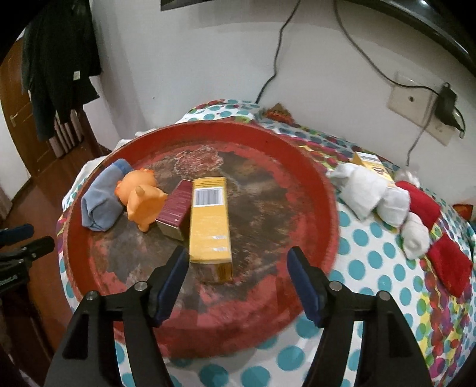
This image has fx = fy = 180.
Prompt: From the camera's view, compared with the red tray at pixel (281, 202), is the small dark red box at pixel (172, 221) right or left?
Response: left

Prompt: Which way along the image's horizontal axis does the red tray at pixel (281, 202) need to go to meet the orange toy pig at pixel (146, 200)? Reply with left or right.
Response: left

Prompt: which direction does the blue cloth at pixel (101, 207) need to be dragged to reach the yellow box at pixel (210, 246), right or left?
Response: right

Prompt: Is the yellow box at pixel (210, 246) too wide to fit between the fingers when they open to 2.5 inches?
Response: Nope

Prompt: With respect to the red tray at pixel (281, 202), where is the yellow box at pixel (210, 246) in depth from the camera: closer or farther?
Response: closer

